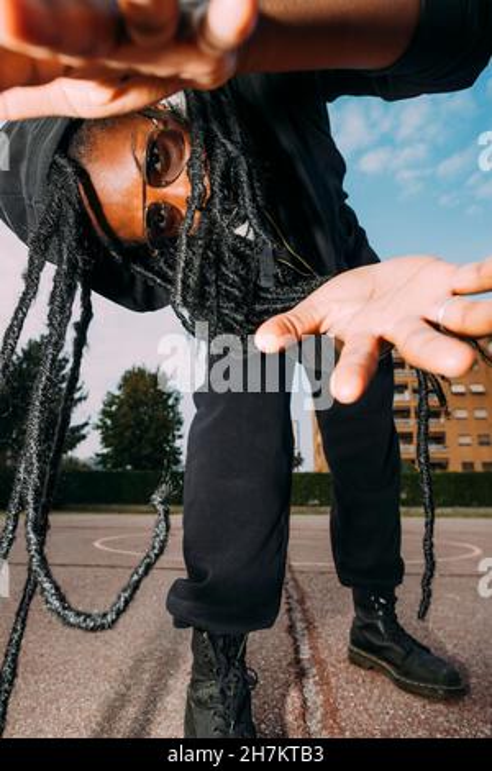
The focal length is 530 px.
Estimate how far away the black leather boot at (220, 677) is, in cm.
109.1
